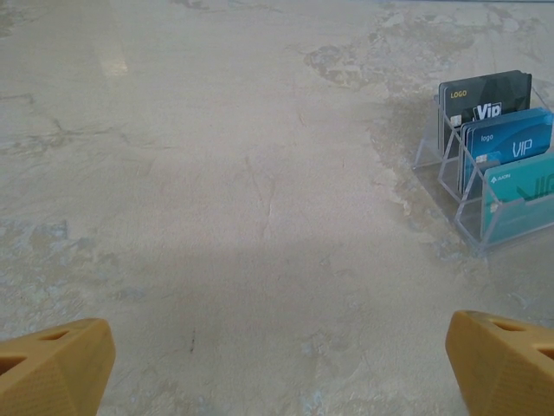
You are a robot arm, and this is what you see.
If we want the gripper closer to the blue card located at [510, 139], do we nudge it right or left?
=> Right.
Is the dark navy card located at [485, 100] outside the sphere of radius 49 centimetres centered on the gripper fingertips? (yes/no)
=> No.
